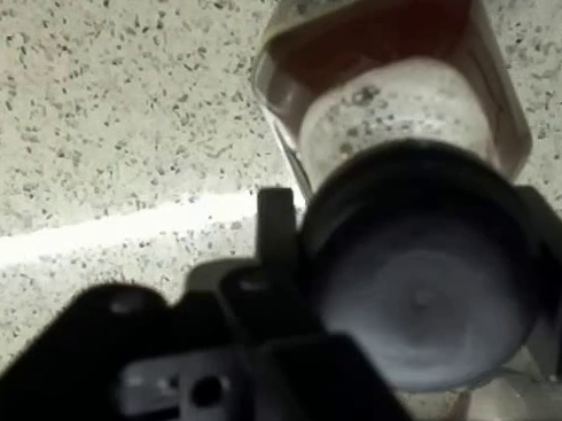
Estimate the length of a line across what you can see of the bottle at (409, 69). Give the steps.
Physical size ~ 6.0 cm
Edges: (270, 121), (493, 39)
Apparent size = sqrt((493 - 270)**2 + (121 - 39)**2) = 238 px
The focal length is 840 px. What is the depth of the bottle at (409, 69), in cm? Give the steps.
Depth = focal length * physical size / apparent size = 840 * 6.0 / 238 = 21.2 cm
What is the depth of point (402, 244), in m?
0.137
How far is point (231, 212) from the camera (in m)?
0.376
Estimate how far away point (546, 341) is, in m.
0.145
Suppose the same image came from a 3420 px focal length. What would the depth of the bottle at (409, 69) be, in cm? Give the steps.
Depth = focal length * physical size / apparent size = 3420 * 6.0 / 238 = 86.2 cm
